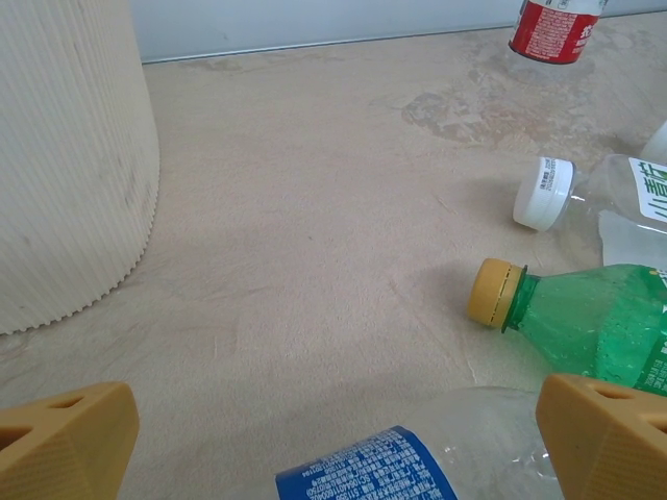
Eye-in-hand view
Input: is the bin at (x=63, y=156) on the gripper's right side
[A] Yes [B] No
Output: B
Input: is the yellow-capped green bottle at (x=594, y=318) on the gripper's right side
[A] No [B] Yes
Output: B
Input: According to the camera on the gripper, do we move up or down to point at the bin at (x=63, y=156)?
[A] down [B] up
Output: B
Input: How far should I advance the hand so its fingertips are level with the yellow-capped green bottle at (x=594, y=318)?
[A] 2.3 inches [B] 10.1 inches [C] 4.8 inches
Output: A
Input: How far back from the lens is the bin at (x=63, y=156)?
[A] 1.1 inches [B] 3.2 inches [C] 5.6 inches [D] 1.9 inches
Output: C
